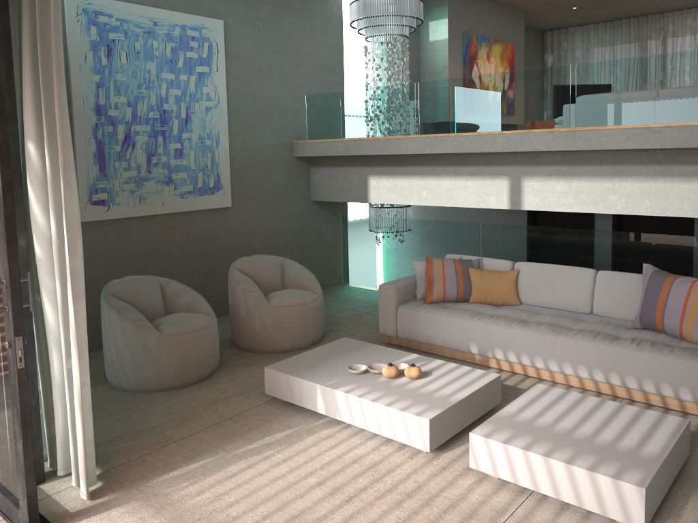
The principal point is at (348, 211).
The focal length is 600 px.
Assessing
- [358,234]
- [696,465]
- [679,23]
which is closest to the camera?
[696,465]

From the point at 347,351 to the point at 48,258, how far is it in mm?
2339

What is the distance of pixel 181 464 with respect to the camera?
11.6 feet

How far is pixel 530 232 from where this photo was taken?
21.0 ft

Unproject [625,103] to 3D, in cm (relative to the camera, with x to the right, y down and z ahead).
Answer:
(235, -91, 512)

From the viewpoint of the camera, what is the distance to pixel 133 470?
349cm

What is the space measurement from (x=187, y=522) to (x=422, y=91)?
15.5 feet

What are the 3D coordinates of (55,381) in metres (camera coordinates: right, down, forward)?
(-1.64, 0.95, 3.37)

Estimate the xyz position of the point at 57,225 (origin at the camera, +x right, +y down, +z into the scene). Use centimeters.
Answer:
(-152, 7, 315)

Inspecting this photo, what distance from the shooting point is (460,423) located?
12.3 feet

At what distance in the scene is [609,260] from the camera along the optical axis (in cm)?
590

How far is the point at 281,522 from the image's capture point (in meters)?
2.96

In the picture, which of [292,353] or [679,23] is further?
[679,23]

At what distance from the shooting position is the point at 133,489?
328 centimetres

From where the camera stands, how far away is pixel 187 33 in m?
6.26

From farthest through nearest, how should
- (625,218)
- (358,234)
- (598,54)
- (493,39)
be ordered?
1. (598,54)
2. (493,39)
3. (358,234)
4. (625,218)

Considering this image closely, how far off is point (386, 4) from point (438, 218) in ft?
9.77

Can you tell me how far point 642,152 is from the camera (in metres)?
5.15

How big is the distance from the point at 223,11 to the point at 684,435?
227 inches

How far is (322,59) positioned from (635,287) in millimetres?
4759

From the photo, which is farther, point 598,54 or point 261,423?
point 598,54

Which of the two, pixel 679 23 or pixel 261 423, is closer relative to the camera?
pixel 261 423

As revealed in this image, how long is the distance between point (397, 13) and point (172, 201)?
378cm
